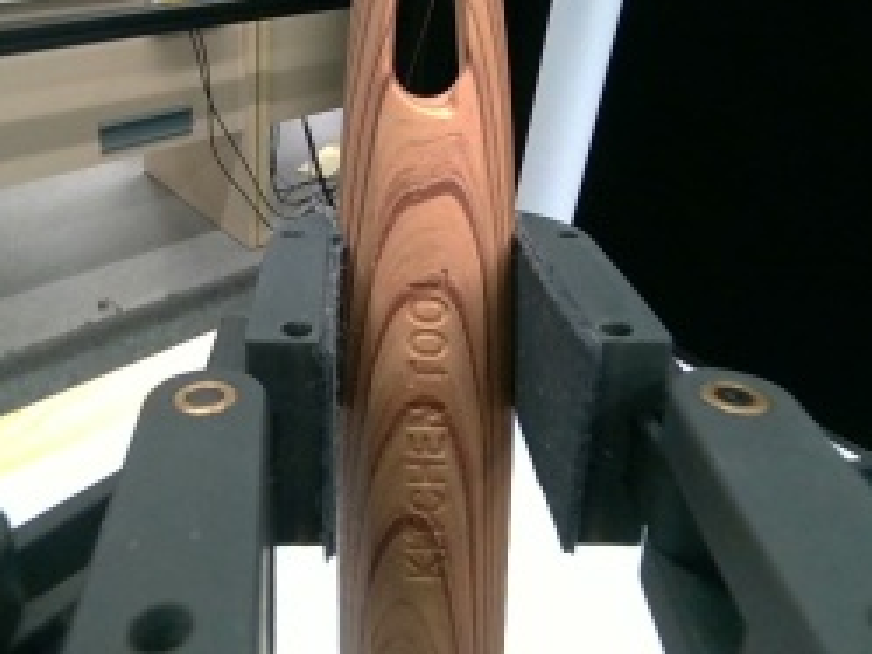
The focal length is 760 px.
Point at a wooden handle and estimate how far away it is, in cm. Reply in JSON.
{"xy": [428, 271], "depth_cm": 9.4}
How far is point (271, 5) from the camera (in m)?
1.22
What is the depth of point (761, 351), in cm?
121.9
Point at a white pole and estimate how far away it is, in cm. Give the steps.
Position in the image: (579, 8)
Edges: (553, 5), (618, 20)
Size in the image = √((618 − 553)² + (20 − 5)²) = 67 px
True size ≈ 2.1 cm
Depth = focal length × true size ÷ size in the image = 760 × 2.1 ÷ 67 = 23.8 cm
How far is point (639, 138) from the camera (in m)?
1.27
